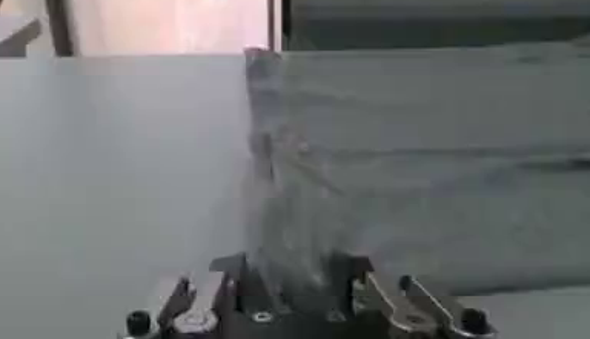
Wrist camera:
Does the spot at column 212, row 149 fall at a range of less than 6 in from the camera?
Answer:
no
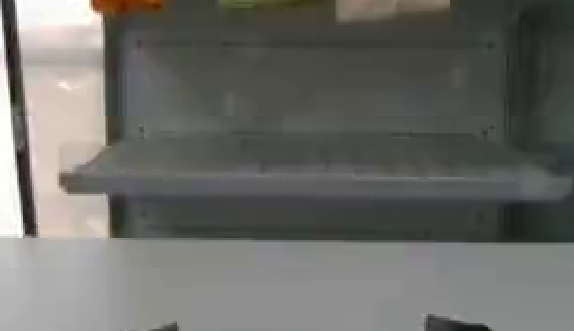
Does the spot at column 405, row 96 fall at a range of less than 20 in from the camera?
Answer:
no
